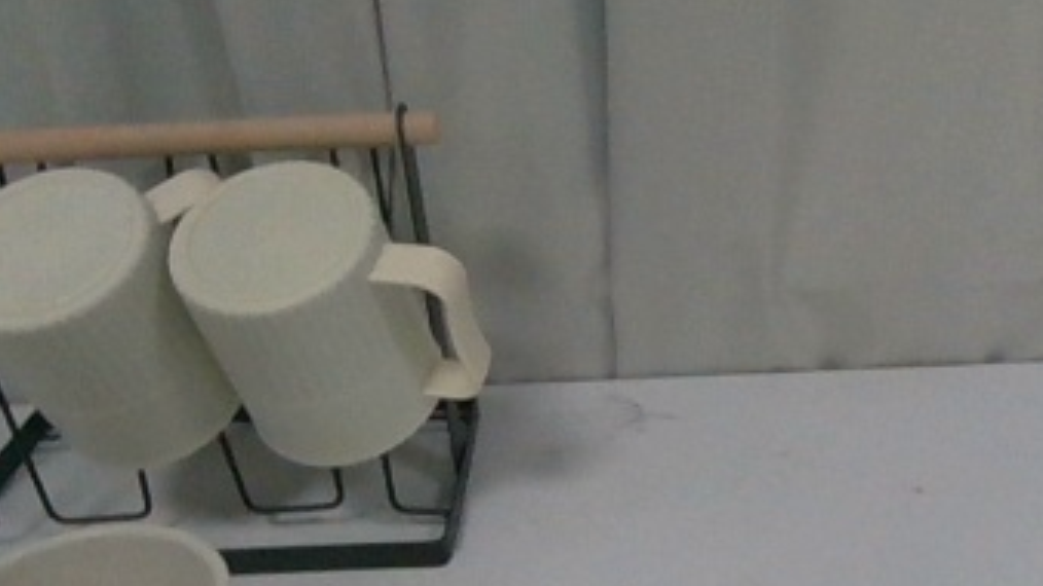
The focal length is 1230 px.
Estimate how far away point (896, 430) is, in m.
0.60
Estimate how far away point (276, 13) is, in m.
0.51
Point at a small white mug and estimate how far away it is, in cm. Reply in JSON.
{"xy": [54, 269], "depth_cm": 42.1}
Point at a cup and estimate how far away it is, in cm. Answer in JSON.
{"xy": [300, 294], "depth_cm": 41.6}
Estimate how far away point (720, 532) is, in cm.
53.6
